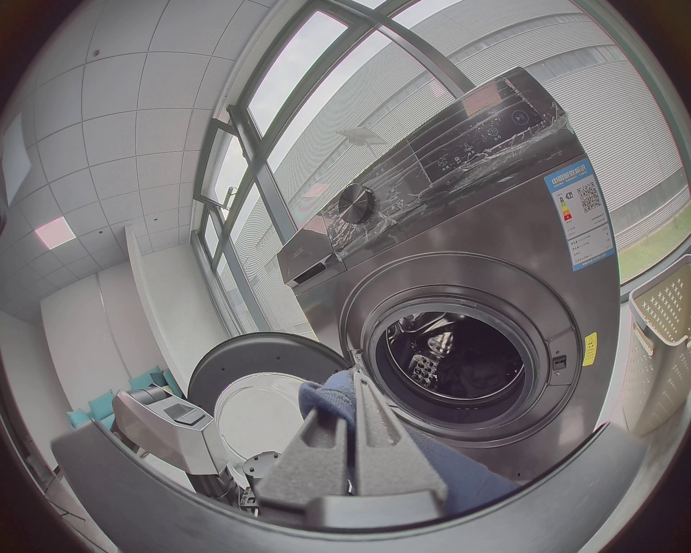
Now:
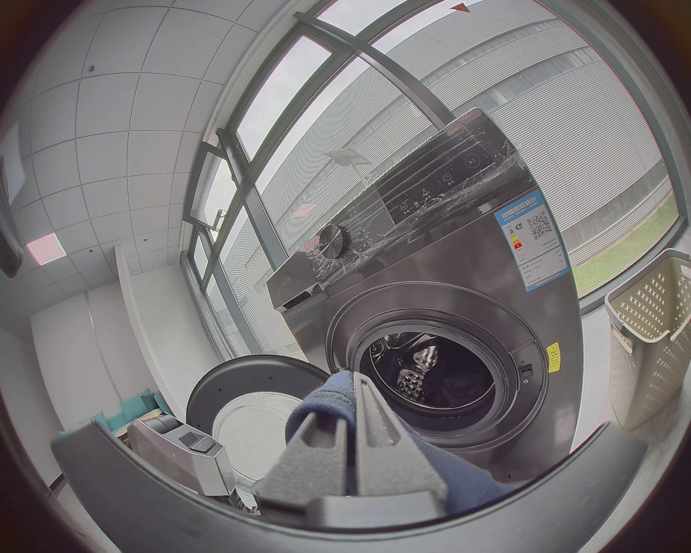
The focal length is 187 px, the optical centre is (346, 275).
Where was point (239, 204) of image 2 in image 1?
[250, 181]
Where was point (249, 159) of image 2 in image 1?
[261, 135]
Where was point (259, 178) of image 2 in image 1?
[271, 154]
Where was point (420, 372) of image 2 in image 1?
[434, 358]
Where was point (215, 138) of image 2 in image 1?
[225, 114]
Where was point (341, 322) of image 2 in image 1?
[358, 298]
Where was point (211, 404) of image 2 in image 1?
[213, 383]
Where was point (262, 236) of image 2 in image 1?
[274, 215]
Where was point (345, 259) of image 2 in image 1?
[368, 224]
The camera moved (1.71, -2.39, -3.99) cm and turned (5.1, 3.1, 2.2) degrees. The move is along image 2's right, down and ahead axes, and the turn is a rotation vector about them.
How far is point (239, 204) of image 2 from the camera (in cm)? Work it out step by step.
Match in image 1: (250, 181)
Lens distortion: too large to triangulate
Depth by eye ≈ 176.8 cm
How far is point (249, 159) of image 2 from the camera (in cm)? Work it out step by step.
Match in image 1: (261, 135)
Lens distortion: too large to triangulate
Depth by eye ≈ 155.6 cm
